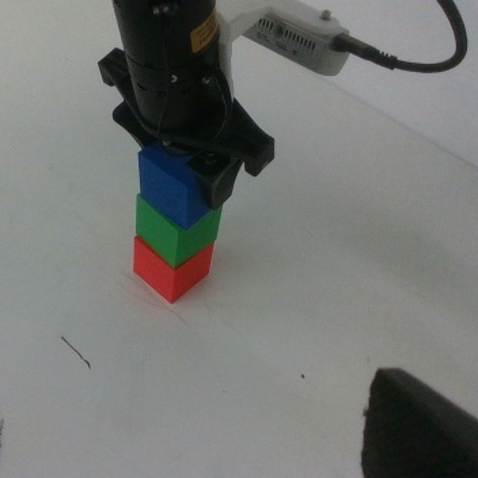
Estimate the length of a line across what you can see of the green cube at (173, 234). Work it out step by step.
Real size ≈ 6.6 cm
Endpoints: (136, 228), (214, 241)
Size in the image = √((214 - 136)² + (241 - 228)²) = 79 px
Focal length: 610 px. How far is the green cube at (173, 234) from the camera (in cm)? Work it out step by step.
Depth = focal length · real size / size in the image = 610 · 6.6 / 79 = 51.0 cm
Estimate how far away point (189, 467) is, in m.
0.462
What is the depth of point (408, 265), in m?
0.589
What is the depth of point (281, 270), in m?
0.576
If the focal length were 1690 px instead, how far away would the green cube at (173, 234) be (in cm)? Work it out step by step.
Depth = focal length · real size / size in the image = 1690 · 6.6 / 79 = 141.2 cm
